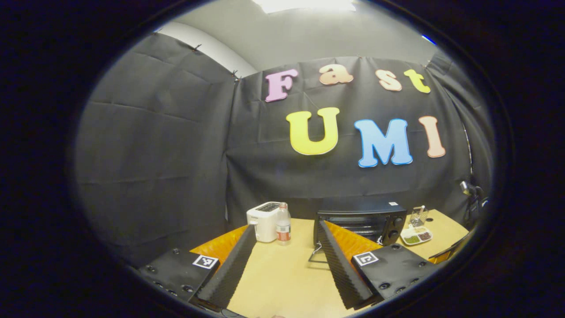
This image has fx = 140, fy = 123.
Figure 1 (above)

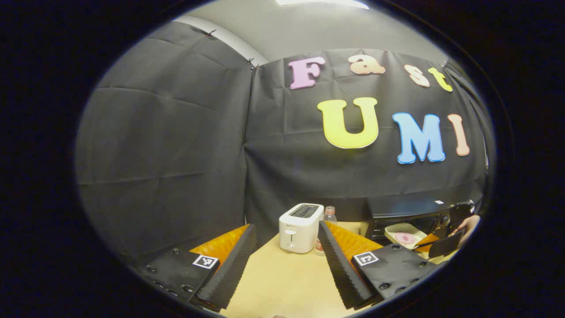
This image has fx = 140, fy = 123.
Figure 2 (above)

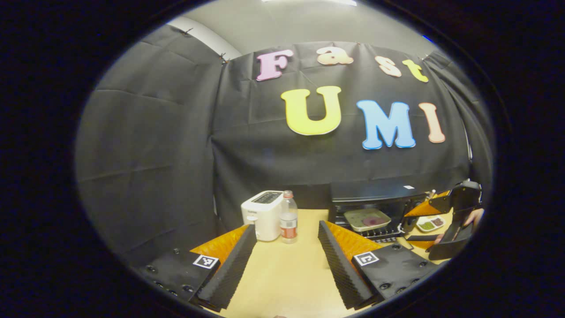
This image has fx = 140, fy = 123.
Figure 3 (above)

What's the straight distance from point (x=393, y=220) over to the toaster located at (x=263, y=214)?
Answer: 53.0 cm
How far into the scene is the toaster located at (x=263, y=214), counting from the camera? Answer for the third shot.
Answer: 46.6 cm
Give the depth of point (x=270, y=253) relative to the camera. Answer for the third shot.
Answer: 41.2 cm
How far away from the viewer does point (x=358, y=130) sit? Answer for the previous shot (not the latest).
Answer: 70.3 cm
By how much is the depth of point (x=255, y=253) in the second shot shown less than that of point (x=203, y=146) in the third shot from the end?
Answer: 40.1 cm
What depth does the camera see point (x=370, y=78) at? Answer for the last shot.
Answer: 65.7 cm
